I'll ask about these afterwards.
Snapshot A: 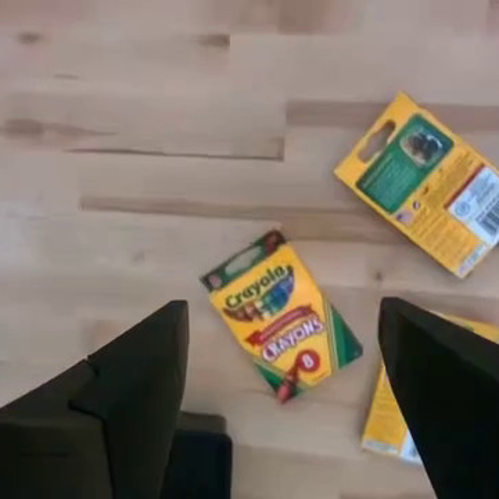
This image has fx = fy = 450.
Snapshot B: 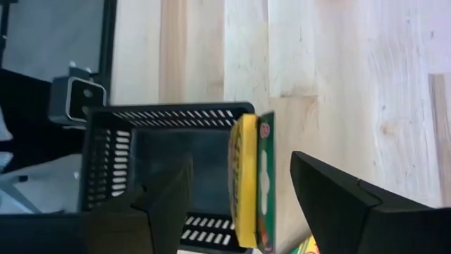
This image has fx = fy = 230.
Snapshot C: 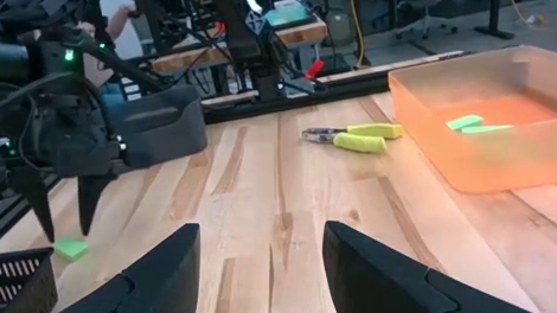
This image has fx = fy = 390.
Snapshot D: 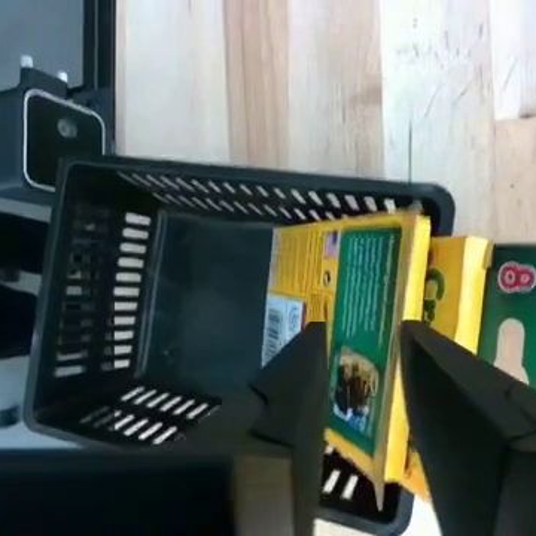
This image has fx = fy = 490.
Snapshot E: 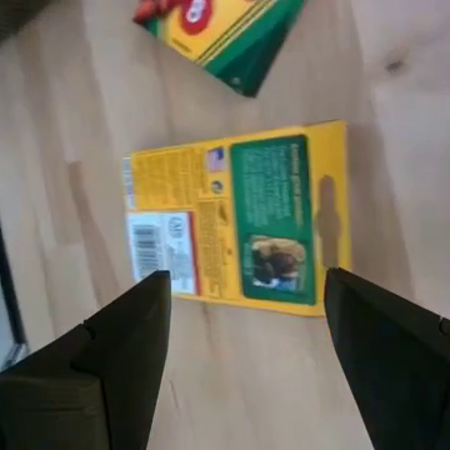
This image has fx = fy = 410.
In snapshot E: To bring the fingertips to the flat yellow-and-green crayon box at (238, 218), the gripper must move 0.3 cm left, 0.0 cm up and 6.1 cm forward.
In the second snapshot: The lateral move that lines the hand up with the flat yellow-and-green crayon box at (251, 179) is 0.3 cm right.
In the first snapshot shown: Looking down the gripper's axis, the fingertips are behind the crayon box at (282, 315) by 19.7 cm.
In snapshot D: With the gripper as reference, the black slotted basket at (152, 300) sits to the left.
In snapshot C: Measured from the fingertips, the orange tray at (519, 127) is 32.7 cm away.
